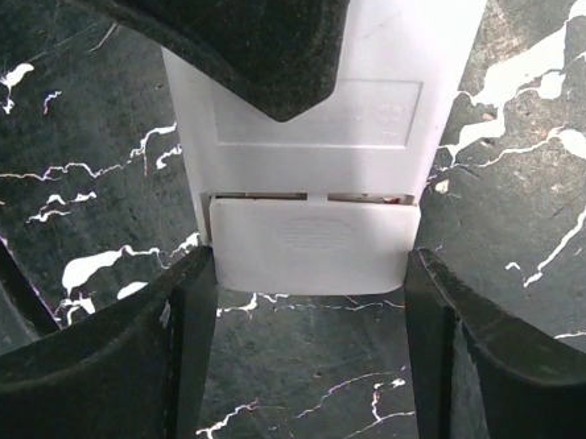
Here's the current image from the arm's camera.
Relative to point (226, 52), the battery cover at (308, 244) is further back by 6 centimetres.
The offset in depth of point (429, 85) relative to point (64, 433) is 3 centimetres.
In camera coordinates, point (31, 27) has a depth of 18 centimetres.
Point (25, 249) sits 21 centimetres from the camera.
The actual distance between point (226, 52) and the battery cover at (308, 244) is close to 7 centimetres.
Of point (259, 218) and point (17, 77), the more distant from the viewpoint is point (17, 77).
